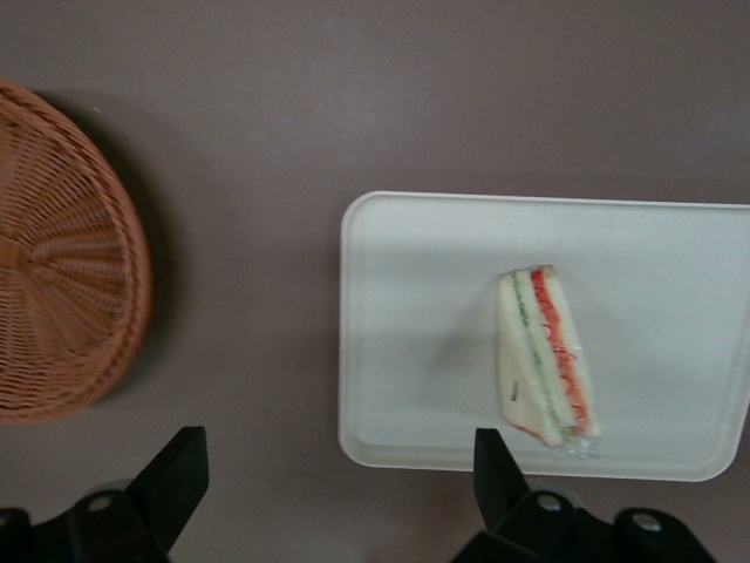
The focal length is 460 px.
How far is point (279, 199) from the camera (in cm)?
39.3
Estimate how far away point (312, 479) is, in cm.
46.3
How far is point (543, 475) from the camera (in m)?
0.450
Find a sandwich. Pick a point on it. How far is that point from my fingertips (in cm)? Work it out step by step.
Where the fingertips would meet: pixel (344, 433), depth ≈ 16.3 cm
Sandwich: pixel (546, 357), depth ≈ 34.3 cm
Forward = object depth − fingertip depth = 34.3 − 16.3 = 18.0 cm
Right of the fingertips ≈ 14.0 cm
Down from the fingertips ≈ 0.0 cm
Total distance = √(forward² + right² + down²) = √(18.0² + 14.0² + 0.0²) = 22.8 cm
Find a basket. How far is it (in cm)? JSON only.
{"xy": [65, 252], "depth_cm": 39.6}
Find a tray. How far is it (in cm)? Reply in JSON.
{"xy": [410, 352], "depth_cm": 42.3}
